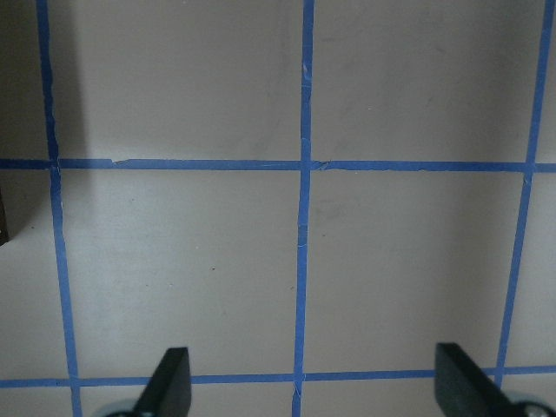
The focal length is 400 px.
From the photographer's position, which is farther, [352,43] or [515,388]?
[515,388]

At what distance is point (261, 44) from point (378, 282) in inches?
11.22

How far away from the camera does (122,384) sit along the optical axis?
464 mm

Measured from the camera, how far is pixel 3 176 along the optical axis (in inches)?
16.05

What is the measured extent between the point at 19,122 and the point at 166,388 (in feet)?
1.263

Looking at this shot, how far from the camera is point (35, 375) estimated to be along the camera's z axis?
1.490 ft

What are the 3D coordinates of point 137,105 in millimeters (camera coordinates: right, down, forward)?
(-142, -103, 404)

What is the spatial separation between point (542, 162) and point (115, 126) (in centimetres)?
45.7

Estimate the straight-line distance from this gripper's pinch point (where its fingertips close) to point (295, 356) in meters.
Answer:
0.332

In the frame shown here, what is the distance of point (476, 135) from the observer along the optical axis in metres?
0.432

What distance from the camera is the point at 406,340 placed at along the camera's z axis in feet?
1.563

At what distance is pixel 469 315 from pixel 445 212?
132 millimetres

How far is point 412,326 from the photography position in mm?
473

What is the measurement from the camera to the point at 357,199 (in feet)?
1.438

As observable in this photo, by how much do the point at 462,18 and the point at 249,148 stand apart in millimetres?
252

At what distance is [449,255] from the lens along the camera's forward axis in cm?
45.8

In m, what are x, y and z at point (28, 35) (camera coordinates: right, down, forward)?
(-0.240, -0.166, 0.383)

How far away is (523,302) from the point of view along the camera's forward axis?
0.476 meters

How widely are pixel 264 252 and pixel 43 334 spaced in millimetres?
261

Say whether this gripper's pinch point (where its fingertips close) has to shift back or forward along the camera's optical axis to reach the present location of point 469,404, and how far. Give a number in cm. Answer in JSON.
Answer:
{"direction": "back", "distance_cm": 4.3}

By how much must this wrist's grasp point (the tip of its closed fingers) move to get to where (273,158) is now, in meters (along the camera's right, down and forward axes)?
(-0.019, -0.110, 0.264)

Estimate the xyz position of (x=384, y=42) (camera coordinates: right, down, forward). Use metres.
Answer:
(0.105, -0.168, 0.407)

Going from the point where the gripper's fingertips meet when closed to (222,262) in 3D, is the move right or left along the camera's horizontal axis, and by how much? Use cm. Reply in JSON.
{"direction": "left", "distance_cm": 7.4}
